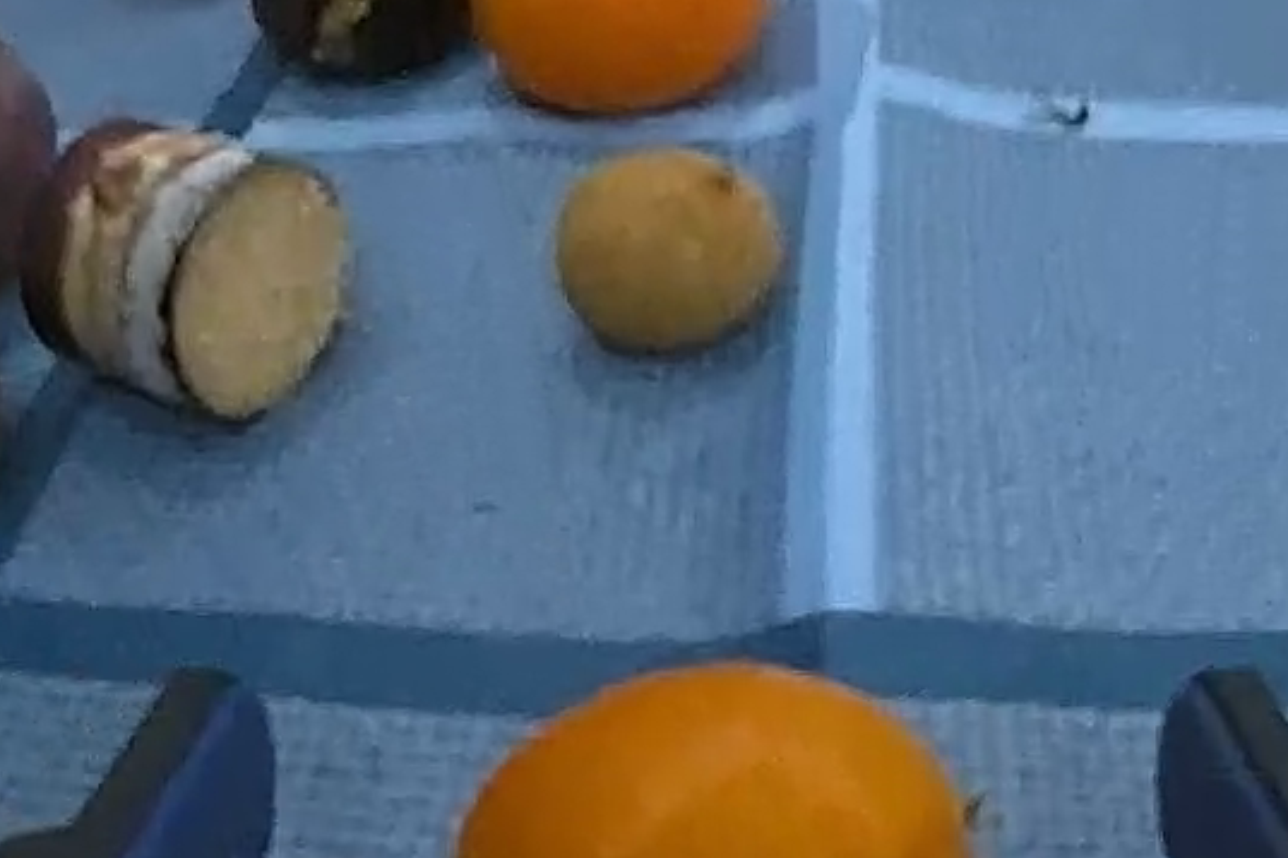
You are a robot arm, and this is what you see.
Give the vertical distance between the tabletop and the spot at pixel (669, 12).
approx. 1.8 centimetres
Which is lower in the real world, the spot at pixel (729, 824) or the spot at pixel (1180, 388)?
the spot at pixel (1180, 388)
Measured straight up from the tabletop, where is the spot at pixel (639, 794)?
approx. 3.0 centimetres
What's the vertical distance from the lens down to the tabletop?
approx. 12.0 centimetres
